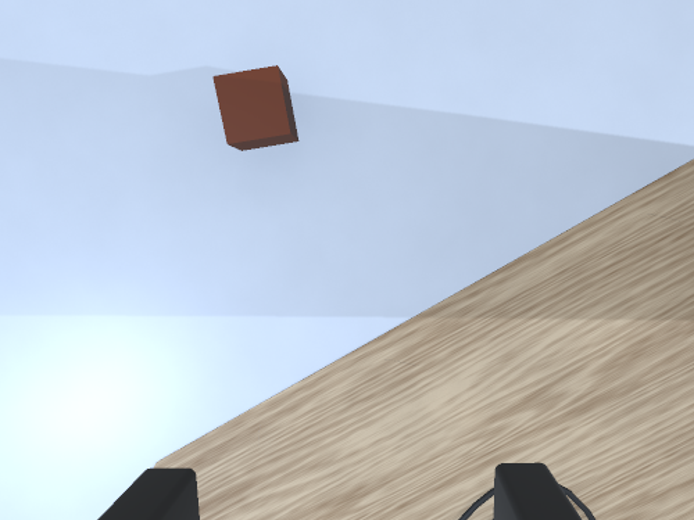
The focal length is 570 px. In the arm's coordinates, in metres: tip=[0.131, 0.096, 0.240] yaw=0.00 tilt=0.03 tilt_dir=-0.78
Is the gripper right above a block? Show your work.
Block: pixel (256, 108)
Spot straight below the gripper: (363, 324)
Offset right in the picture: about -0.050 m
Offset up in the picture: about 0.115 m
Picture right, in the arm's axes = (cos(yaw), sin(yaw)) = (cos(0.00), sin(0.00)) = (1.000, 0.000)
Picture up, in the arm's axes = (-sin(yaw), cos(yaw)) = (0.000, 1.000)
Move = offset right * picture right + offset up * picture up = -0.050 * (1.000, 0.000) + 0.115 * (0.000, 1.000) = (-0.050, 0.115) m
New position = tip + move = (0.131, 0.096) + (-0.050, 0.115) = (0.081, 0.211) m
Distance to move = sqrt((-0.050)^2 + 0.115^2) = 0.125 m
Lined up (within 0.02 m)? 0.125 >= 0.02, so no
